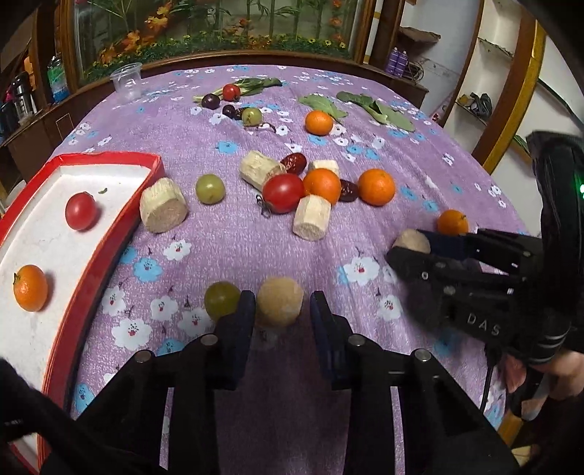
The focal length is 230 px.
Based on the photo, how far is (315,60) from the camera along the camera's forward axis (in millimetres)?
1034

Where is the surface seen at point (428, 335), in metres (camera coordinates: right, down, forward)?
(0.106, 0.069, 0.125)

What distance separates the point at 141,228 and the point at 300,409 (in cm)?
17.0

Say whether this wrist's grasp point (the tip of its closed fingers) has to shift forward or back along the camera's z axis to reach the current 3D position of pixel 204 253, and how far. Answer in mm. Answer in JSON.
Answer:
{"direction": "forward", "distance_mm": 19}

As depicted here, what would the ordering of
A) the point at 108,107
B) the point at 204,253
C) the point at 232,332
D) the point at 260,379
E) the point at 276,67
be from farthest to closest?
the point at 276,67 → the point at 108,107 → the point at 204,253 → the point at 260,379 → the point at 232,332

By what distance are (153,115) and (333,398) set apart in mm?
418

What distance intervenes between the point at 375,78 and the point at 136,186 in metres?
1.602

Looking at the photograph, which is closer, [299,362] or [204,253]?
[299,362]

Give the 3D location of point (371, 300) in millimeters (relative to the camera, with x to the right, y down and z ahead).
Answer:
(61, 41, 139)

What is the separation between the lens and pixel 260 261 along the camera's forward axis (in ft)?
0.496

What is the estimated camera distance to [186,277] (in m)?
0.136

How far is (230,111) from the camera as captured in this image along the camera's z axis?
26.8cm

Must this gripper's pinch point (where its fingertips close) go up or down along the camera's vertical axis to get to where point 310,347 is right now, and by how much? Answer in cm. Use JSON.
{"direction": "down", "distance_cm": 2.8}

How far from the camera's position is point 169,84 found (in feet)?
1.319

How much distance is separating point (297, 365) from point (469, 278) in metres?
0.109

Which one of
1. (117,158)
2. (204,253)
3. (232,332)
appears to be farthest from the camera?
(117,158)

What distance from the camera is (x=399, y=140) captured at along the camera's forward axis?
309 mm

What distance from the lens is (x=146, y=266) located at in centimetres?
13.7

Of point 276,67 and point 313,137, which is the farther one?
point 276,67

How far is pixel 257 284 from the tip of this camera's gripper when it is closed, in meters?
0.019

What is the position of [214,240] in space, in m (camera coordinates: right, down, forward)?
(-0.047, 0.000, 0.157)

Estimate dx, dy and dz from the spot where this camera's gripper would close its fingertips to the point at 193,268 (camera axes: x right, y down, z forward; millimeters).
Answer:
(-58, -16, 11)

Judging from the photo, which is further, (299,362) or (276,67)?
(276,67)

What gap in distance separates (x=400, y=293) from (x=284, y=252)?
9.1 cm

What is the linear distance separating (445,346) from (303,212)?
149 mm

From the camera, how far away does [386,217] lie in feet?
0.625

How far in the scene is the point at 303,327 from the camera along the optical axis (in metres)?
0.126
